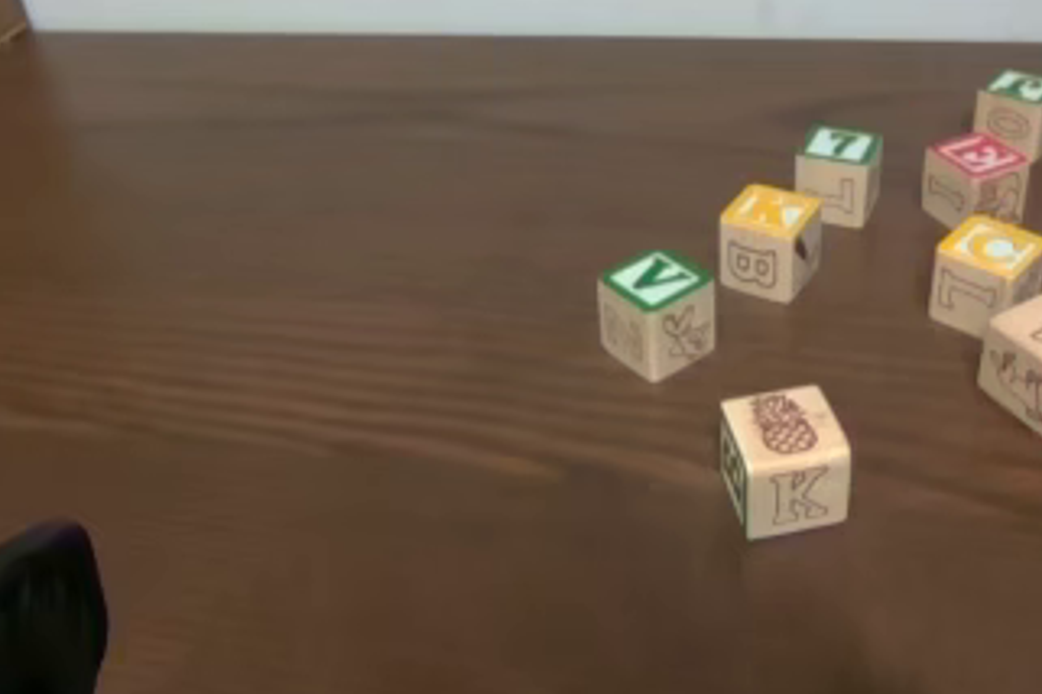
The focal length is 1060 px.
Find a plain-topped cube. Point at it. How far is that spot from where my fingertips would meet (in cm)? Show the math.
Where the fingertips would meet: at (593, 585), depth: about 9.5 cm
Plain-topped cube: at (780, 436), depth: about 29.7 cm
Ahead = object depth - fingertip depth = 29.7 - 9.5 = 20.2 cm
Right of the fingertips: about 5.1 cm
Down from the fingertips: about 2.9 cm
Total distance = sqrt(ahead^2 + right^2 + down^2) = sqrt(20.2^2 + 5.1^2 + 2.9^2) = 21.0 cm
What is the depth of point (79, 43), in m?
0.69
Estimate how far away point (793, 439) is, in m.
0.29
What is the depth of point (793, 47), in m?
0.60
